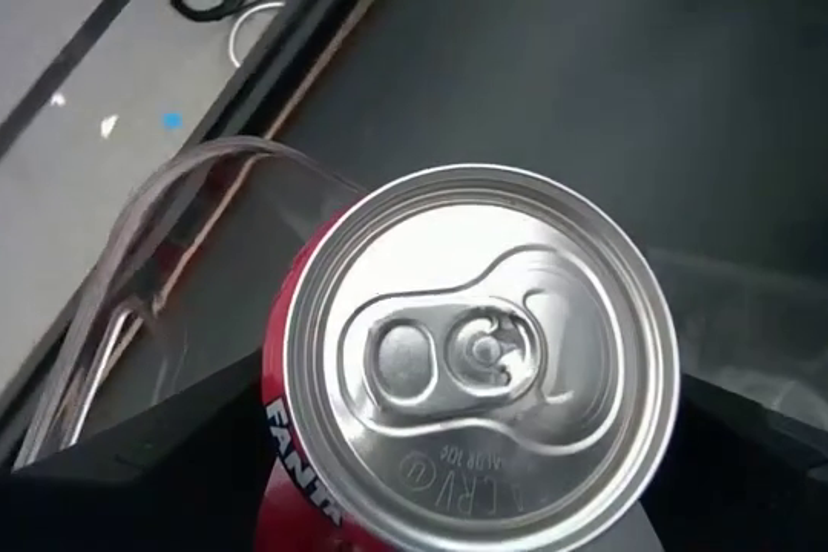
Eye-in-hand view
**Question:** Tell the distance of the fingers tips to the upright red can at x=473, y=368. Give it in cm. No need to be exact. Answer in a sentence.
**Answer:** The upright red can at x=473, y=368 sits 4 centimeters from the gripper's fingertips.

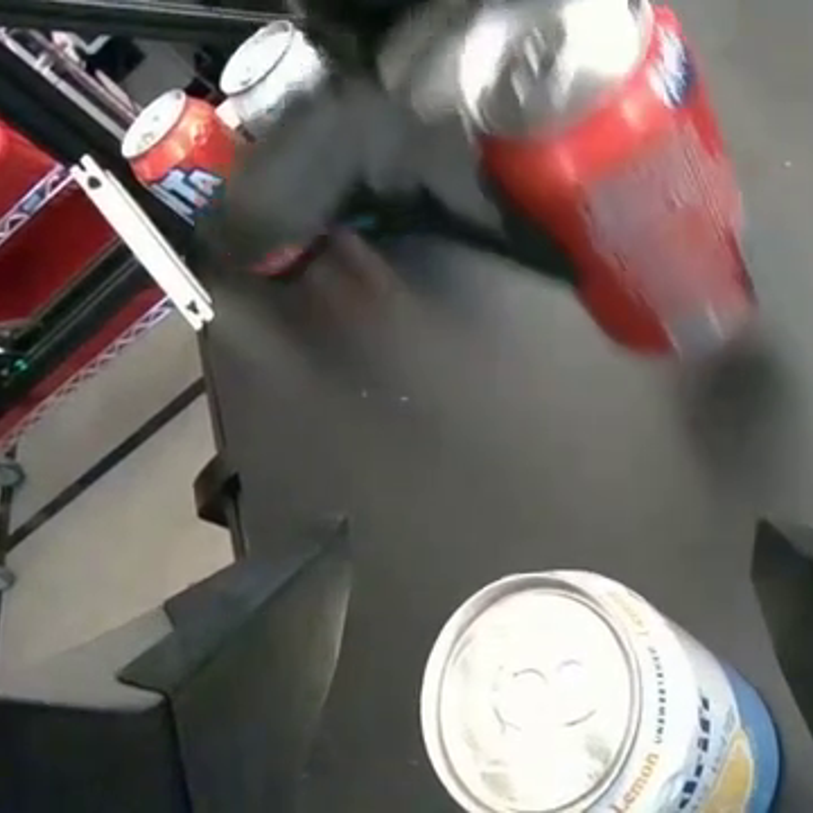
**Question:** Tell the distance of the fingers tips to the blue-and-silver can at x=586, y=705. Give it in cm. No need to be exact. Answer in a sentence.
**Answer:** The blue-and-silver can at x=586, y=705 sits 7 centimeters from the gripper's fingertips.

